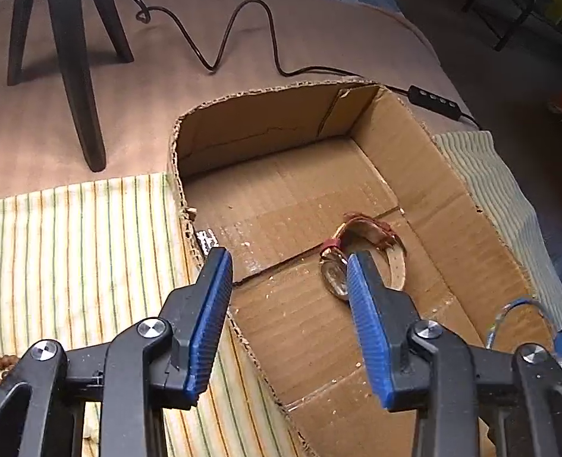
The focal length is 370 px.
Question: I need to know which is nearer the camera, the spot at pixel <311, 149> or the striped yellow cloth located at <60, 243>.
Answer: The striped yellow cloth located at <60, 243>

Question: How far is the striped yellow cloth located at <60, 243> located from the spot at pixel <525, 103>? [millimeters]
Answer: 1574 millimeters

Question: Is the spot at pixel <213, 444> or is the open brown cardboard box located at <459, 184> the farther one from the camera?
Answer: The open brown cardboard box located at <459, 184>

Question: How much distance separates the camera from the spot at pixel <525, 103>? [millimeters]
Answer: 1182 millimeters

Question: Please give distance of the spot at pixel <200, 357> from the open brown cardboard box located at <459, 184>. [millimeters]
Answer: 217 millimeters

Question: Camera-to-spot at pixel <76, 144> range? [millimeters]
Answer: 233 millimeters

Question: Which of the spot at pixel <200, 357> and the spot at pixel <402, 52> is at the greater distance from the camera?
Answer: The spot at pixel <402, 52>

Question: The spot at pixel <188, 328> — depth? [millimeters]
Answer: 83 millimeters

